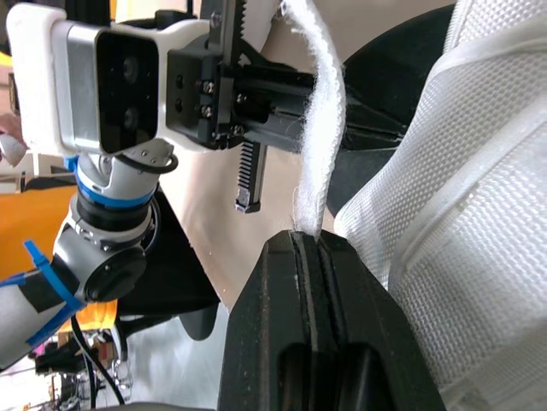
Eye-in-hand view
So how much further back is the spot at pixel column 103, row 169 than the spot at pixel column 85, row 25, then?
Roughly 12.7 centimetres
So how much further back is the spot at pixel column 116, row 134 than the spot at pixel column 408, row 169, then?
Roughly 2.9 centimetres
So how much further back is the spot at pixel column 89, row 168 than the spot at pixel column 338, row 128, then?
Roughly 14.3 centimetres
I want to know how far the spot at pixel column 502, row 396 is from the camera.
Roughly 6.5 centimetres
